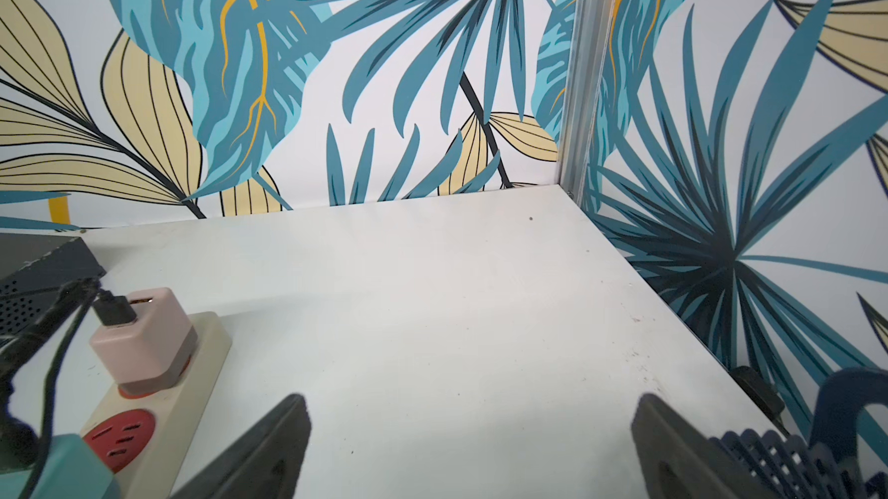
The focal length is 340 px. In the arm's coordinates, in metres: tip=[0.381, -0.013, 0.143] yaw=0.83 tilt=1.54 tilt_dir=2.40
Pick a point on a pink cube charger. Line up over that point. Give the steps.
Pink cube charger: pixel (142, 338)
Going straight down, the gripper lands: below the image
Error right in the image ≈ -0.190 m
Error up in the image ≈ 0.077 m
Image right, in the arm's axes = (cos(yaw), sin(yaw)) = (cos(0.83), sin(0.83)) = (0.675, 0.738)
Image up, in the arm's axes = (-sin(yaw), cos(yaw)) = (-0.738, 0.675)
Move = error right × image right + error up × image up = -0.190 × (0.675, 0.738) + 0.077 × (-0.738, 0.675) = (-0.185, -0.088) m
New position = tip + move = (0.381, -0.013) + (-0.185, -0.088) = (0.196, -0.101) m
Length of the move = √((-0.185)² + (-0.088)²) = 0.205 m
Lined up before moving (within 0.02 m)? 0.205 ≥ 0.02, so no
